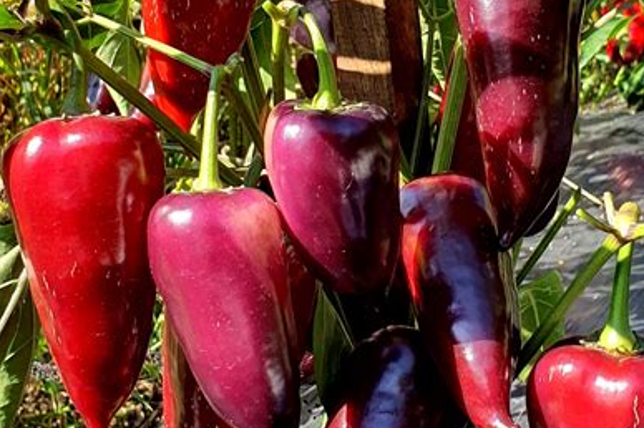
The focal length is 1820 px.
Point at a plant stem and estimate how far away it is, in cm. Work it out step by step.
Location: (568, 301)
Edges: (517, 372), (614, 236)
Size in pixels = √((614 - 517)² + (372 - 236)²) = 167 px
Real size ≈ 6.0 cm
Distance = focal length · real size / size in pixels = 1820 · 6.0 / 167 = 65.4 cm
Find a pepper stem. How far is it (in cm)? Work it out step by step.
Location: (619, 306)
Edges: (616, 350), (628, 241)
Size in pixels = √((628 - 616)² + (350 - 241)²) = 110 px
Real size ≈ 3.8 cm
Distance = focal length · real size / size in pixels = 1820 · 3.8 / 110 = 62.9 cm
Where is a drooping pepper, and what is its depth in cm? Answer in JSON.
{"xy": [229, 299], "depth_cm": 57.7}
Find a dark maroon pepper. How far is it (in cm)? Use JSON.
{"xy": [520, 58], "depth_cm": 58.0}
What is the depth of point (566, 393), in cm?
61.9
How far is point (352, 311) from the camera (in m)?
0.645
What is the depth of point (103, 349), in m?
0.610
